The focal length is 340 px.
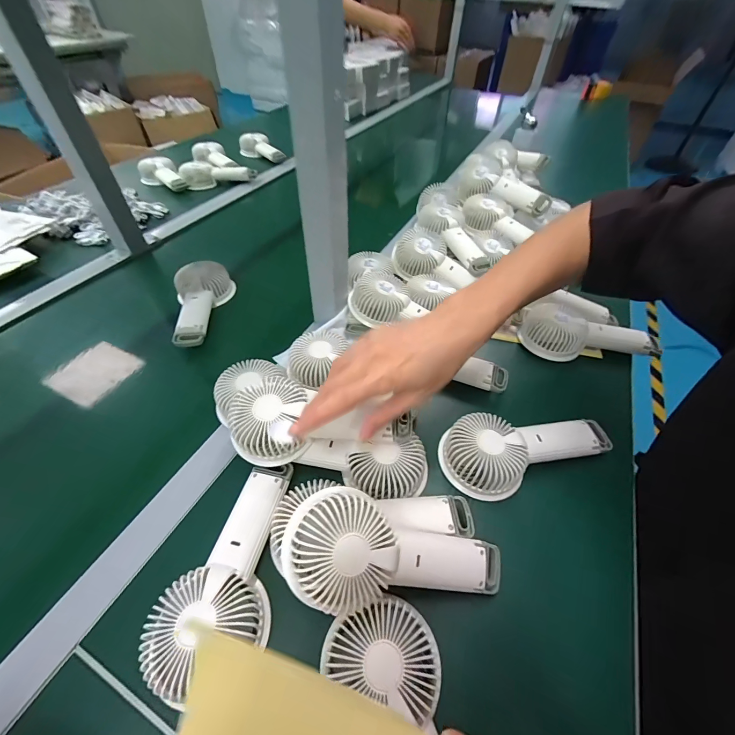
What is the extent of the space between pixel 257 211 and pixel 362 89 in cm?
72.0

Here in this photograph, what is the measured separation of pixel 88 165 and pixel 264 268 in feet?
0.981

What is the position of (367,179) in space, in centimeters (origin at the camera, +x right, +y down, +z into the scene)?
(0.1, -97.0, 175.7)

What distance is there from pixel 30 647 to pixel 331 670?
24.3 cm

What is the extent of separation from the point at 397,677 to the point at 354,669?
0.030 metres

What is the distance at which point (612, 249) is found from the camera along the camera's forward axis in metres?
0.342

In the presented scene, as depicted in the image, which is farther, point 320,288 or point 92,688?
point 320,288

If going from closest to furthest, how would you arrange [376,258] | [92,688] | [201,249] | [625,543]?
1. [92,688]
2. [625,543]
3. [376,258]
4. [201,249]

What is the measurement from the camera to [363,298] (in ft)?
1.577

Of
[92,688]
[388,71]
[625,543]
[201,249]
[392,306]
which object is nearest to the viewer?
[92,688]

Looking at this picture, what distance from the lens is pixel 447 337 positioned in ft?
0.977

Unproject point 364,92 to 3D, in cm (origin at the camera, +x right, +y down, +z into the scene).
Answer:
(-1.2, -97.0, 119.5)

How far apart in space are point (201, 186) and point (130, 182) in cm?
26.1

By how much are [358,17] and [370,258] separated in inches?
64.77

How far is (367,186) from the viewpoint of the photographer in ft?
5.888

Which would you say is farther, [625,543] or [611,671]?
[625,543]

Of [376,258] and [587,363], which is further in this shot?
[376,258]

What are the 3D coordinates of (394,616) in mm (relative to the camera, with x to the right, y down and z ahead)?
(21, 199, 272)

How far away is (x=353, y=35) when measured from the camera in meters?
1.572

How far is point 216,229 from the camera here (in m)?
0.778

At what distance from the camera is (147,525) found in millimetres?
347

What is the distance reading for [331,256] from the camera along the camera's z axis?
45.6cm

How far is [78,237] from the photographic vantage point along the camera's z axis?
65.2 cm
